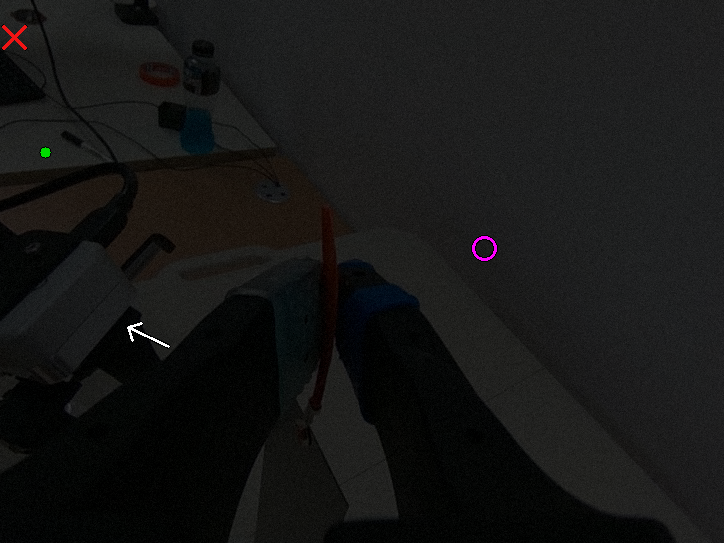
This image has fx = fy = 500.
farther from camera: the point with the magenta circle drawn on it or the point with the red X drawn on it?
the point with the red X drawn on it

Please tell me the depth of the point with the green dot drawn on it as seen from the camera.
922 mm

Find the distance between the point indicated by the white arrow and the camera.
230 mm

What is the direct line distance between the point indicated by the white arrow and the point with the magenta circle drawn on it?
603 mm

